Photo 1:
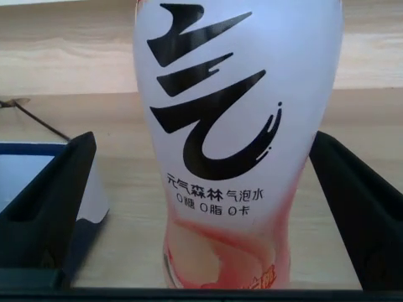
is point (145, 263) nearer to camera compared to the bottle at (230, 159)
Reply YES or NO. NO
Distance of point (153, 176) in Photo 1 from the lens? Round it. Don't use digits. Twenty-eight centimetres
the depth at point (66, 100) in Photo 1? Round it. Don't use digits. Forty-eight centimetres
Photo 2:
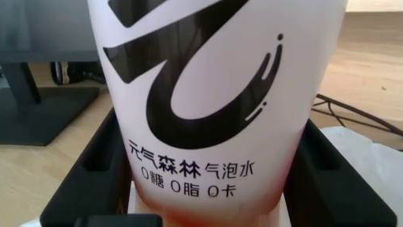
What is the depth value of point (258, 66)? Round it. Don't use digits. Six centimetres
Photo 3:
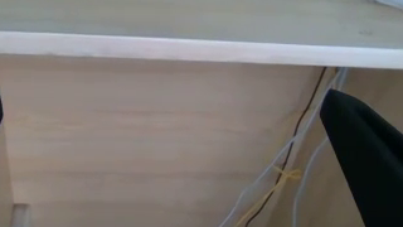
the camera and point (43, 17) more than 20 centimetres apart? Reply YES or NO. YES
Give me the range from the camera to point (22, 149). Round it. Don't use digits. Ninety-one centimetres
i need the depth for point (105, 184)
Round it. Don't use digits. One hundred five centimetres
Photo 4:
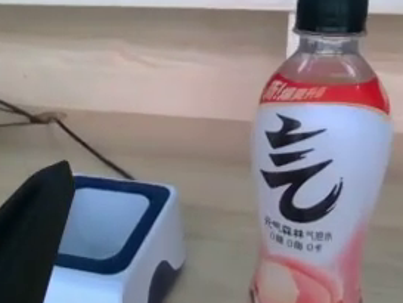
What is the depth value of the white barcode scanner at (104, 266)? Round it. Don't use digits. Twenty-eight centimetres
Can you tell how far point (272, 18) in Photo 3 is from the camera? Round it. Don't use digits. Forty centimetres
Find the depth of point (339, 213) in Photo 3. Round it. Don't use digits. Ninety-six centimetres
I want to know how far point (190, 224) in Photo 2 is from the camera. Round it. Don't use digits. Eight centimetres
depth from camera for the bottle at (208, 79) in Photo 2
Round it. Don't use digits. Six centimetres
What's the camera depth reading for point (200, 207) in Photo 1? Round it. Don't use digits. Nine centimetres
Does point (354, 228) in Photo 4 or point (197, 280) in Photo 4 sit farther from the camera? Point (197, 280) in Photo 4
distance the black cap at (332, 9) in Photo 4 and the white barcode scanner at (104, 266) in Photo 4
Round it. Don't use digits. Eighteen centimetres
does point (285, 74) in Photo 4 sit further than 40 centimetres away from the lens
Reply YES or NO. NO
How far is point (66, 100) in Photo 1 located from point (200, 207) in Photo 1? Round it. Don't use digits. Forty-seven centimetres
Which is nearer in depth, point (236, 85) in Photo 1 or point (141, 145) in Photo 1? Point (236, 85) in Photo 1
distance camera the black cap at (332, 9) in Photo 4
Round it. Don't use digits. Twenty centimetres
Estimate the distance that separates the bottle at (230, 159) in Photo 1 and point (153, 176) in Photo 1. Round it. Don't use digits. Twenty-one centimetres
